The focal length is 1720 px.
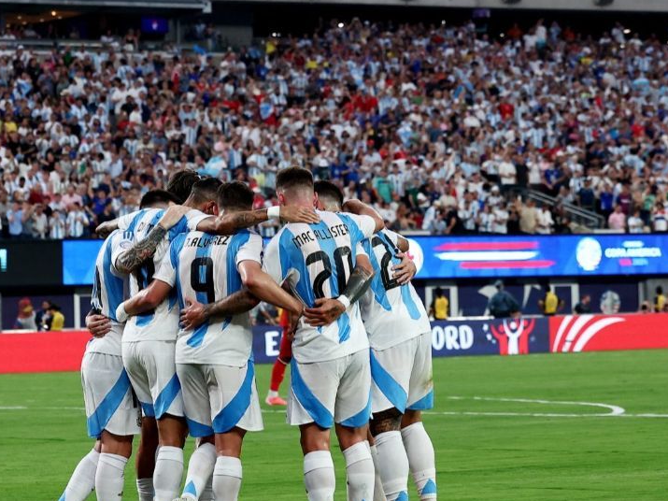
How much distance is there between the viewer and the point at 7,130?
44.7m

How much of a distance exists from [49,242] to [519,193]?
15.6 meters

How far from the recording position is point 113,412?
1151cm

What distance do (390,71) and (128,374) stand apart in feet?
148

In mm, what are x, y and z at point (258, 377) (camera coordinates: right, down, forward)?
(-1476, 2472, 33499)

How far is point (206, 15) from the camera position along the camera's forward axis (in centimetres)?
5914

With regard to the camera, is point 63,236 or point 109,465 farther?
point 63,236

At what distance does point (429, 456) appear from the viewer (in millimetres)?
11939

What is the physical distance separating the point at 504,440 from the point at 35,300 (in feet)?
84.4

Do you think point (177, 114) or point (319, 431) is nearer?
point (319, 431)

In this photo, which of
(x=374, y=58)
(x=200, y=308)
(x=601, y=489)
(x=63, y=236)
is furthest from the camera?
(x=374, y=58)

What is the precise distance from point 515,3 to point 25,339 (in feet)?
101

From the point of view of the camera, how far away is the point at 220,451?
11.0 m

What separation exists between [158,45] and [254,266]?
147 ft

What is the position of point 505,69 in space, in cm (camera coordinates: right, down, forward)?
(577, -607, 5818)

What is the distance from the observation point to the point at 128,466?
55.5 ft

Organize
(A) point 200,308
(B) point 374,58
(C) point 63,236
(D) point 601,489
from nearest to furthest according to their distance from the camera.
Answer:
(A) point 200,308, (D) point 601,489, (C) point 63,236, (B) point 374,58

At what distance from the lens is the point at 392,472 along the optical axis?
11.5 m

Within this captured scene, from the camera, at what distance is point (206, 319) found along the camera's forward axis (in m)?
11.0

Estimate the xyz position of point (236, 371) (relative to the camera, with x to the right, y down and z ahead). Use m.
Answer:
(-0.62, 0.78, 11.02)

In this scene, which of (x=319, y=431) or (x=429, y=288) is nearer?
(x=319, y=431)

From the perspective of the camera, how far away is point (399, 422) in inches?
465

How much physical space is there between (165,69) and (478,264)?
1150 centimetres
